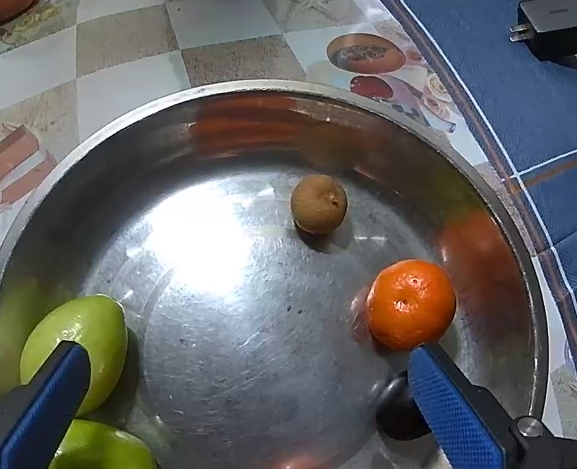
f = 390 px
The dark fruit at (x=397, y=411) has a depth from the camera of 0.135 m.
The brown longan at (x=318, y=203) has a depth from the camera of 0.159 m.
The wide round steel bowl at (x=248, y=96) has a depth from the camera of 0.166 m.
The surface at (x=73, y=317) has a depth from the camera of 0.124 m.
